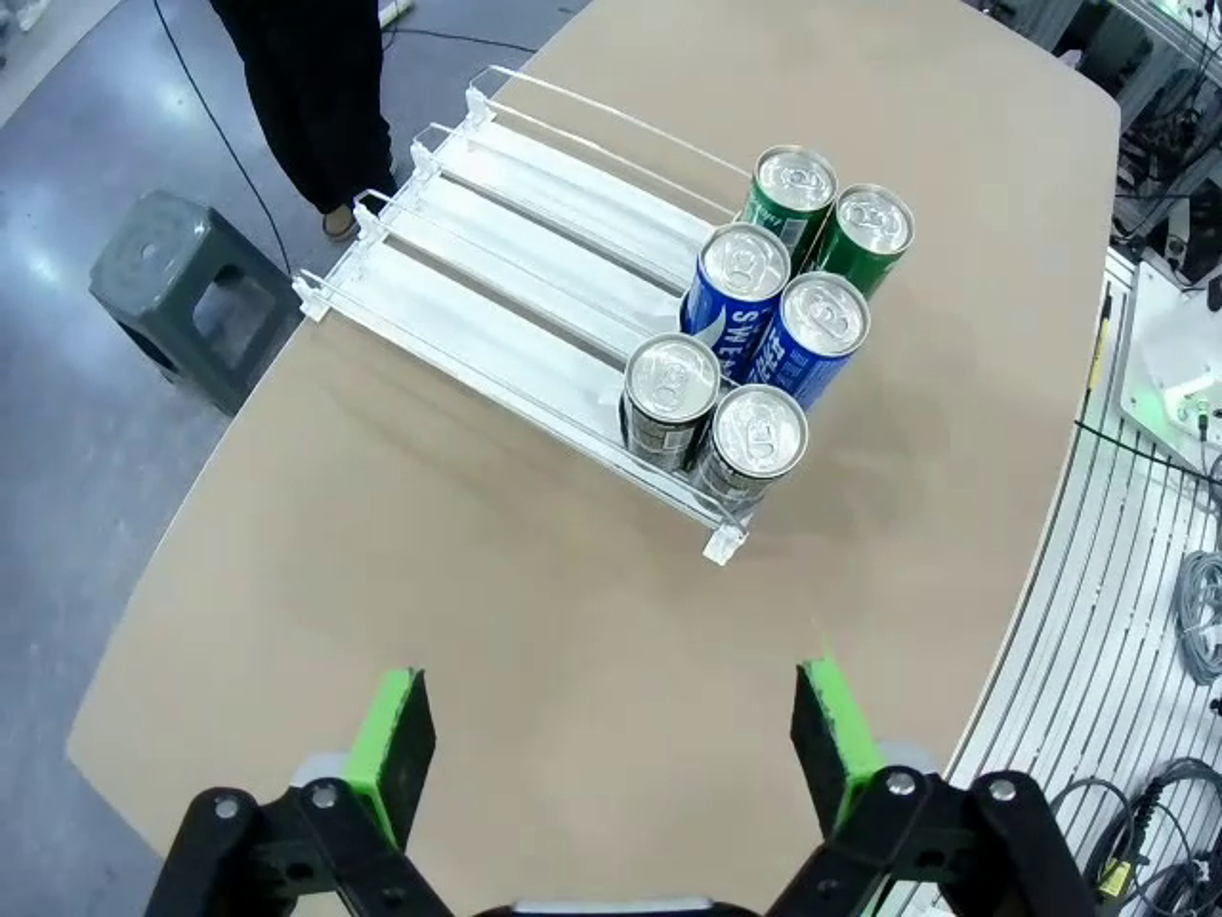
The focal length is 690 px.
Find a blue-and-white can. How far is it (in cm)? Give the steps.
Position in the image: (732, 300)
Opposite edges: (695, 279), (770, 314)
Apparent size = sqrt((770 - 695)^2 + (314 - 279)^2) = 83 px
Real size ≈ 4.6 cm
Distance = focal length * real size / apparent size = 690 * 4.6 / 83 = 38.2 cm
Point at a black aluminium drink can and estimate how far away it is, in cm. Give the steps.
Position in the image: (673, 377)
Opposite edges: (624, 377), (705, 417)
Apparent size = sqrt((705 - 624)^2 + (417 - 377)^2) = 90 px
Real size ≈ 4.8 cm
Distance = focal length * real size / apparent size = 690 * 4.8 / 90 = 36.8 cm
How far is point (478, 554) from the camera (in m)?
0.464
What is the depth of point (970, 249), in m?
0.539
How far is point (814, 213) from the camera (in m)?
0.380
